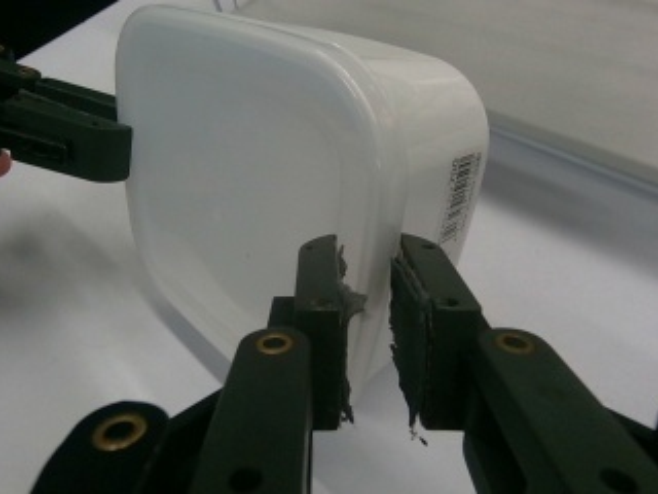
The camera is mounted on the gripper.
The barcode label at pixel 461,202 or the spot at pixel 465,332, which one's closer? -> the spot at pixel 465,332
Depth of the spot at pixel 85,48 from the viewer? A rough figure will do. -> about 0.41 meters
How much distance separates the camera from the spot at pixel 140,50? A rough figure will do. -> about 0.15 meters
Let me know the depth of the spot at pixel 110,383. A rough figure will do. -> about 0.21 meters
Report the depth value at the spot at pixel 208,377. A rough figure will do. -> about 0.20 meters
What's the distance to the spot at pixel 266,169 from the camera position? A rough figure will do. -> about 0.13 meters
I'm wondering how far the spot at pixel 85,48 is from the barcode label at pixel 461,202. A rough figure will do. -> about 0.41 meters
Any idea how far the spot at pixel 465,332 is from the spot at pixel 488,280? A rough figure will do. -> about 0.14 meters
